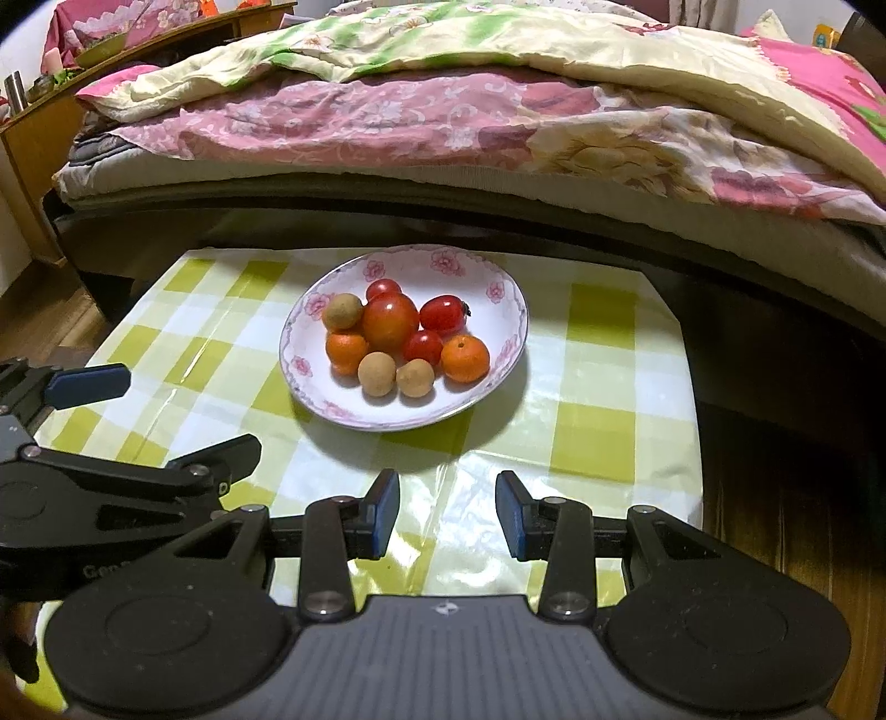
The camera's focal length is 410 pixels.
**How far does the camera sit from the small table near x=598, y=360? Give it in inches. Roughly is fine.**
12

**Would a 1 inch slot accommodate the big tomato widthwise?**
No.

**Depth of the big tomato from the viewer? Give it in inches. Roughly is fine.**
11

